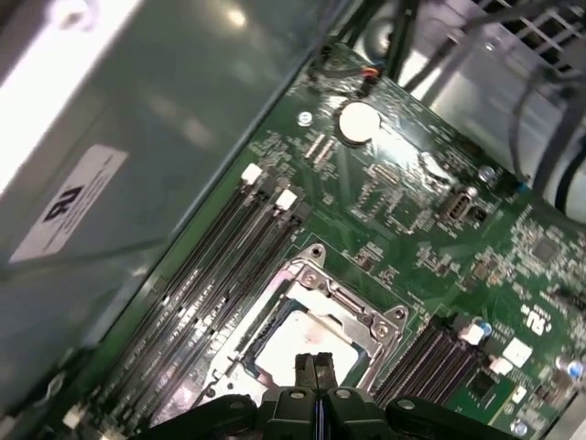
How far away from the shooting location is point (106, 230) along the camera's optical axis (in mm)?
108

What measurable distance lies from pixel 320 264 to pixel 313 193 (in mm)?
38

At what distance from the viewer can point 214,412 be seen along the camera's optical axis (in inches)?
3.85

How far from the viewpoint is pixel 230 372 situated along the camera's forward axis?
19.1cm

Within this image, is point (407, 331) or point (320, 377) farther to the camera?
point (407, 331)

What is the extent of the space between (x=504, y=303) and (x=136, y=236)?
0.622 ft

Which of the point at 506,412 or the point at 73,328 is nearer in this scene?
the point at 73,328

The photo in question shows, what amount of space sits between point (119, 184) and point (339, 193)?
0.394 ft

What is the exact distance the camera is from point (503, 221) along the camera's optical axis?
0.20 m

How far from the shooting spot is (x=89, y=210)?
89 mm

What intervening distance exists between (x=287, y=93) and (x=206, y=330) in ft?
0.43

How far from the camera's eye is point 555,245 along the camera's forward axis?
0.20 metres

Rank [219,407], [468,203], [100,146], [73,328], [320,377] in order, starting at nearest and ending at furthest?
[100,146] < [219,407] < [320,377] < [73,328] < [468,203]

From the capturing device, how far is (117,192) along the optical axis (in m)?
0.10

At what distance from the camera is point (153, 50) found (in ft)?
0.23

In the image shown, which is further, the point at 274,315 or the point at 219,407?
the point at 274,315

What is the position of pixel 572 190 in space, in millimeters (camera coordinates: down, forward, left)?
(-20, 208, -163)

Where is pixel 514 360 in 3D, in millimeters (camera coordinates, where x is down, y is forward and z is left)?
(75, 199, -123)

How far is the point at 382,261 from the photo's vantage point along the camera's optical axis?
19.5 cm

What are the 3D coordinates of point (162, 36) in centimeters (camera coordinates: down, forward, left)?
(-3.7, 7.0, 2.5)

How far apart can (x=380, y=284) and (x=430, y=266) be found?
0.03m

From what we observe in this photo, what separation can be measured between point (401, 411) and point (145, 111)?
10.4cm

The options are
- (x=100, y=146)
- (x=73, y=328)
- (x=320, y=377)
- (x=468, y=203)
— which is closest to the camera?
(x=100, y=146)
